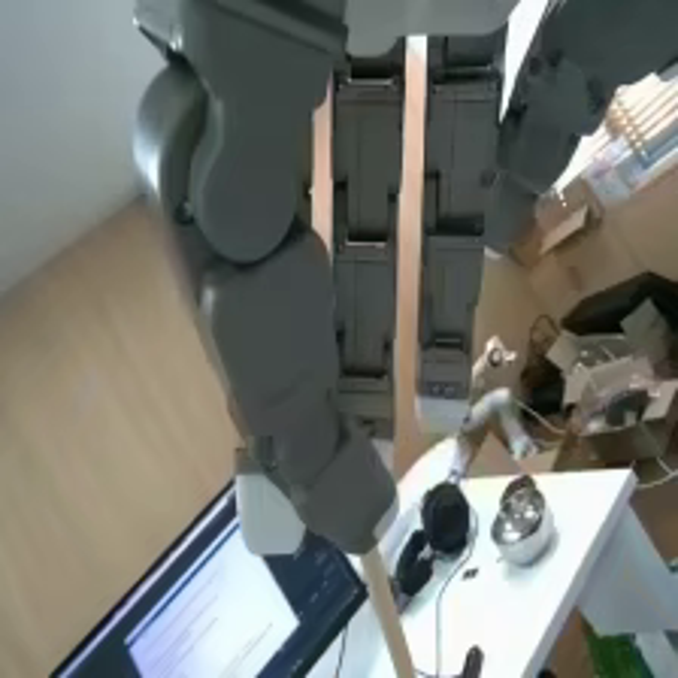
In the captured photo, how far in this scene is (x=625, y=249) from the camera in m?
2.592

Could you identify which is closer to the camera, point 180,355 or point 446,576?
point 446,576

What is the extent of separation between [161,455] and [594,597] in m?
2.337

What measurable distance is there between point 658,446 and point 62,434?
3039 mm

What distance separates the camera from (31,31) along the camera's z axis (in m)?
1.447

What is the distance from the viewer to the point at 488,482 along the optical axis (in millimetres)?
1025

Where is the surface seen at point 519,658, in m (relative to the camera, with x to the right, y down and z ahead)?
(0.252, 0.347, 0.588)

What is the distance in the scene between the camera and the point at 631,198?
8.085 feet

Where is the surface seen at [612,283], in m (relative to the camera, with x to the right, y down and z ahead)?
(1.793, -0.272, 2.737)

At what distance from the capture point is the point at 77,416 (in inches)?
93.23

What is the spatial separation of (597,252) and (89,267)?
3.258 meters

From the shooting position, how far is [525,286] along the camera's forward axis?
3.308 m

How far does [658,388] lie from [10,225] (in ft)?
10.368

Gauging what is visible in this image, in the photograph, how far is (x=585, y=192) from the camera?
2720mm

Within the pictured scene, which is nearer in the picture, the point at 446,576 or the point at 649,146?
the point at 446,576

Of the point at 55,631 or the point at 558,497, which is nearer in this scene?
the point at 558,497

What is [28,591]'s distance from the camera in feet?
7.089
